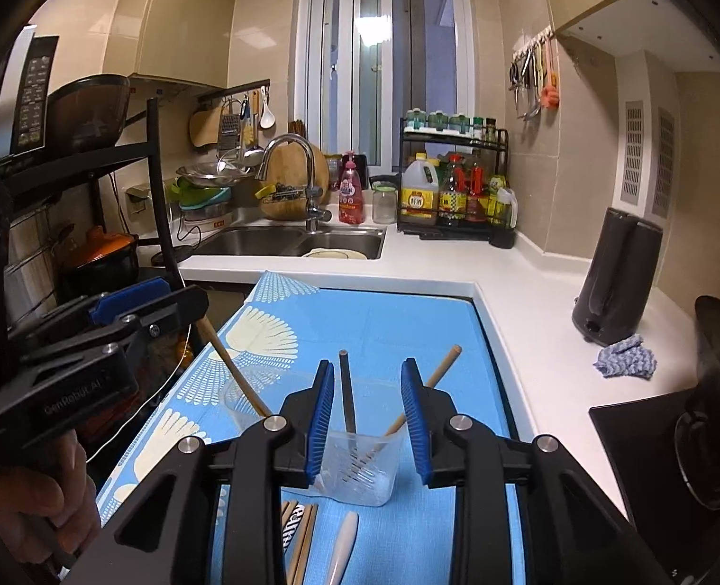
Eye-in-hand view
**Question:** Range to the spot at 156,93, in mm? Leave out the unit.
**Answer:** 768

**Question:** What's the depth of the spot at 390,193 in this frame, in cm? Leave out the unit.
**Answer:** 106.0

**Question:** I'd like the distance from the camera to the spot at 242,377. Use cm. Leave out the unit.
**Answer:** 22.4

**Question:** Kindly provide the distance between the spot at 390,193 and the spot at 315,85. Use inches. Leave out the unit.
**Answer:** 25.2

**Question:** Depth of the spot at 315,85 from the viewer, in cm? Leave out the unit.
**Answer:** 106.1

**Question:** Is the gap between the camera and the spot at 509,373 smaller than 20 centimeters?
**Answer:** No.

